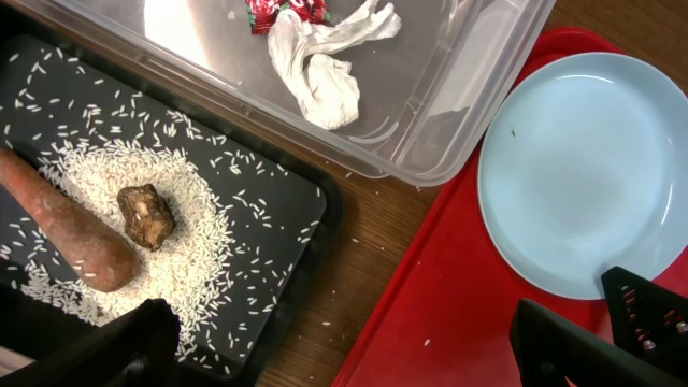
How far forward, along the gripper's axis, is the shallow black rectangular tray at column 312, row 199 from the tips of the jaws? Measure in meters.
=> 0.161
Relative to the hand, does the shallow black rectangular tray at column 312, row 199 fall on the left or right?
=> left
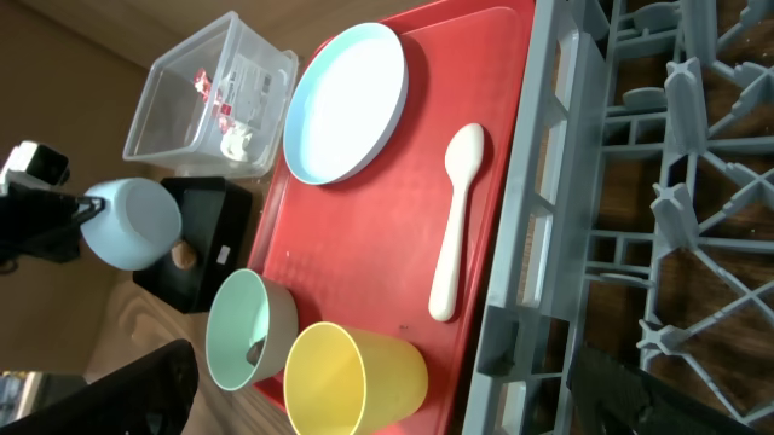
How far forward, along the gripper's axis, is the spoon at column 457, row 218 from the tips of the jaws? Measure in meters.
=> 0.201
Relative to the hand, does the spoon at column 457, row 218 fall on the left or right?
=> right
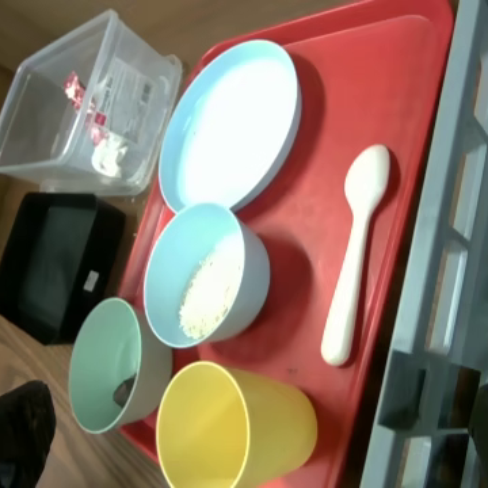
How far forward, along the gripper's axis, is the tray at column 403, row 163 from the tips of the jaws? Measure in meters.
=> 0.227
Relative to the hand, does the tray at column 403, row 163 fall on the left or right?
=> right
